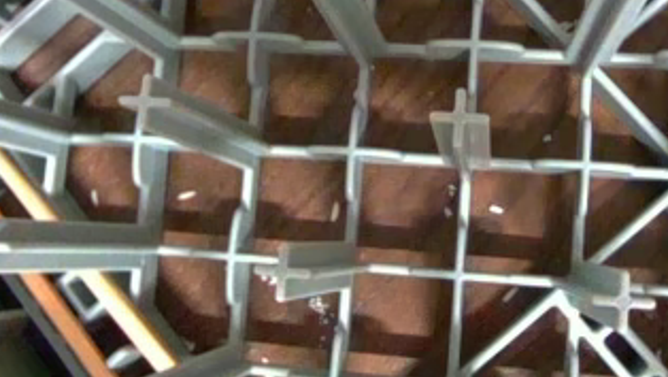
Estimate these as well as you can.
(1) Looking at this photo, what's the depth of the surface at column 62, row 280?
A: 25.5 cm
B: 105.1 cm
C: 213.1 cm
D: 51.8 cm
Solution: A
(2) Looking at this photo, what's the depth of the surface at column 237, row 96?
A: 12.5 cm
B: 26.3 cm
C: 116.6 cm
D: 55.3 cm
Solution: B
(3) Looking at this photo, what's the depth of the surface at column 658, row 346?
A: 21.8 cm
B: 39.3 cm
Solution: A
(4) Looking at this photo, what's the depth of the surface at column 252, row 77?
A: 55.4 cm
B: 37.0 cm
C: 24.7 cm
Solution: C
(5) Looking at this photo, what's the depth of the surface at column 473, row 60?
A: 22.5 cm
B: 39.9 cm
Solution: A
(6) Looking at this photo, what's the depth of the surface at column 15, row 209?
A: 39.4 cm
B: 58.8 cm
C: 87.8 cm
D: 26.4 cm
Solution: D
